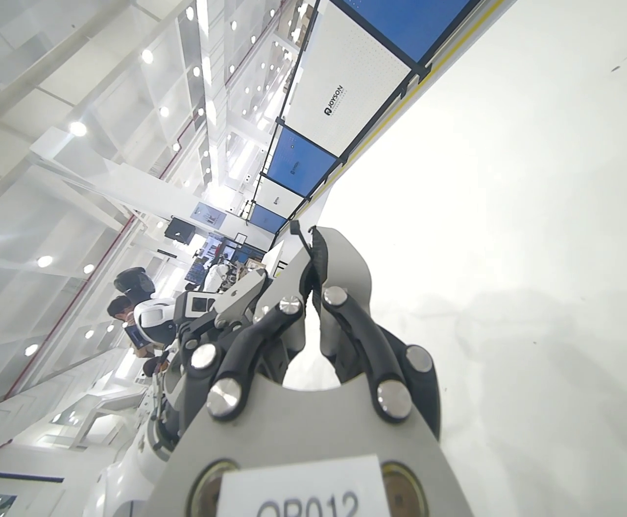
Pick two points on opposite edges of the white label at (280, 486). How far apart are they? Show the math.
Real size ≈ 3.5 cm
Endpoints: (221, 486), (383, 486)
Apparent size = 383 - 221 = 162 px
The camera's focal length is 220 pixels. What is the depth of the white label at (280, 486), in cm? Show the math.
Depth = focal length · real size / apparent size = 220 · 3.5 / 162 = 4.8 cm
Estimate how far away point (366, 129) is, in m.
2.66
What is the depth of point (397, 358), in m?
0.08
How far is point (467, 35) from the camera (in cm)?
153.1
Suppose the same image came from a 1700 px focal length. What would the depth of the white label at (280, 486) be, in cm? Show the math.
Depth = focal length · real size / apparent size = 1700 · 3.5 / 162 = 36.7 cm
